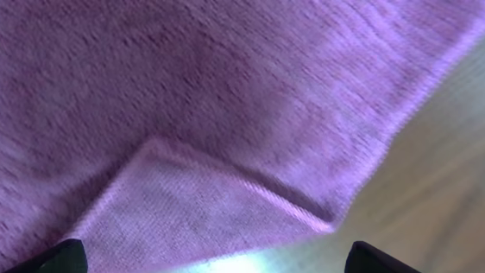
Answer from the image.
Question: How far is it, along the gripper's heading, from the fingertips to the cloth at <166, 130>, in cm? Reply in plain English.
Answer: Along the tool axis, the cloth at <166, 130> sits beyond the tool tip by 5.3 centimetres.

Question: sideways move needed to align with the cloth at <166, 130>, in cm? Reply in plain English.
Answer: To be in line with the cloth at <166, 130>, the fingertips should slide 2.2 centimetres to the left.

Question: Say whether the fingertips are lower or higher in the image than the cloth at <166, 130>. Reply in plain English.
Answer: The fingertips are lower in the image.

